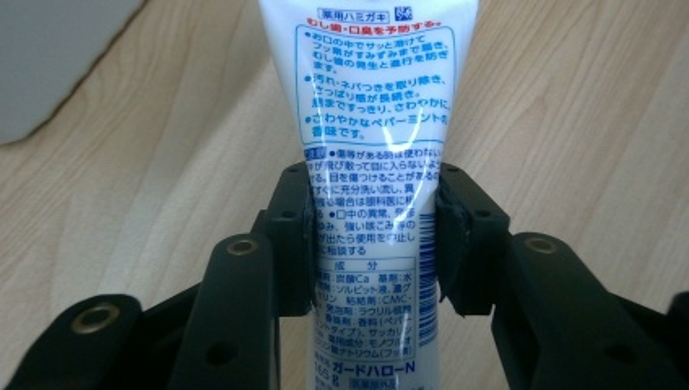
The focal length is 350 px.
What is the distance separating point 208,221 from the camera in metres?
0.131

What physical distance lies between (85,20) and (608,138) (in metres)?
0.210

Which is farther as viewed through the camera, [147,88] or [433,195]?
[147,88]

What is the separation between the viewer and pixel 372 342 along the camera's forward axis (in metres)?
0.084

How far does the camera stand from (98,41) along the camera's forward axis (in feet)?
0.438

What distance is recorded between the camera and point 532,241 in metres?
0.075

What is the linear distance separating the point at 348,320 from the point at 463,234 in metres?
0.034

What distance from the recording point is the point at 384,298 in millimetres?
84

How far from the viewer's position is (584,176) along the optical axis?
13.9 centimetres

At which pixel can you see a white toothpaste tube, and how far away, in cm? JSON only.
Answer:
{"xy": [369, 104], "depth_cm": 8.4}

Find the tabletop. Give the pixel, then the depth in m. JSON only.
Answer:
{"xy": [569, 114], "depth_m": 0.142}

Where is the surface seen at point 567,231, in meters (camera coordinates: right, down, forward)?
(0.086, 0.014, 0.136)

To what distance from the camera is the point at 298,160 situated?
13.6cm

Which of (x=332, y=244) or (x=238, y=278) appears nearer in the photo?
(x=238, y=278)

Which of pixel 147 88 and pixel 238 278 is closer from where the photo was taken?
pixel 238 278

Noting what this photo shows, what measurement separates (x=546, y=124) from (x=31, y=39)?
200 millimetres

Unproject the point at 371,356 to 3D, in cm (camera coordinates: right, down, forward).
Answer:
(0.6, 3.8, 8.4)

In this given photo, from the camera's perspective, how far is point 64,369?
0.157ft

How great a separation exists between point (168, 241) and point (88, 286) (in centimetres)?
3.2
